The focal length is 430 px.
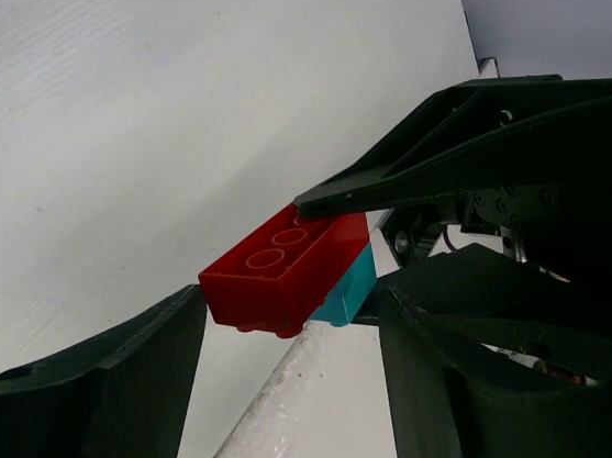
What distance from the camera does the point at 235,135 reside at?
1.213ft

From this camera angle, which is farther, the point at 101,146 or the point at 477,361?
the point at 101,146

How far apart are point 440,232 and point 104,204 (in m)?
0.446

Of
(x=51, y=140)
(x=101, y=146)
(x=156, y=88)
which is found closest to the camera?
(x=51, y=140)

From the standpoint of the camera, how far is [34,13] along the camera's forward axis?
0.259m

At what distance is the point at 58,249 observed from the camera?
11.02 inches

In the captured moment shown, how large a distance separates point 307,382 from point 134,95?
0.335m

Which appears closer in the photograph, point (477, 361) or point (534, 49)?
point (477, 361)

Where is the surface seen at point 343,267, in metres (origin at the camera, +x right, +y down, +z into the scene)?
(0.013, 0.013, 0.149)

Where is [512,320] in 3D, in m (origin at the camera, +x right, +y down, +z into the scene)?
(0.070, 0.031, 0.143)

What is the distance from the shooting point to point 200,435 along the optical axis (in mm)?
375

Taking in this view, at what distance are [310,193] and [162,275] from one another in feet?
0.689

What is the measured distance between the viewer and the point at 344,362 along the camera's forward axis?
51.4 centimetres

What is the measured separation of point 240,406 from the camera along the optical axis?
1.331ft

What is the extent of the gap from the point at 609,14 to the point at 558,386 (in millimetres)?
698

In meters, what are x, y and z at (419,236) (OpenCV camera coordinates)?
(0.153, 0.011, 0.581)

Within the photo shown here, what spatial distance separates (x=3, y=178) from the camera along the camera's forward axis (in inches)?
10.04

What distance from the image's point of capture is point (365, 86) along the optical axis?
0.486 meters

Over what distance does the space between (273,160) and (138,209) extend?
5.31 inches

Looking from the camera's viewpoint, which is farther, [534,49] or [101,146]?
[534,49]

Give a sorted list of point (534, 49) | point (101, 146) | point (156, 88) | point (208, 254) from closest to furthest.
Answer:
1. point (101, 146)
2. point (156, 88)
3. point (208, 254)
4. point (534, 49)

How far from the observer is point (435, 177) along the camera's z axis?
13.3 cm

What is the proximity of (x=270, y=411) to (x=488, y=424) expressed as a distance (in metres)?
0.414
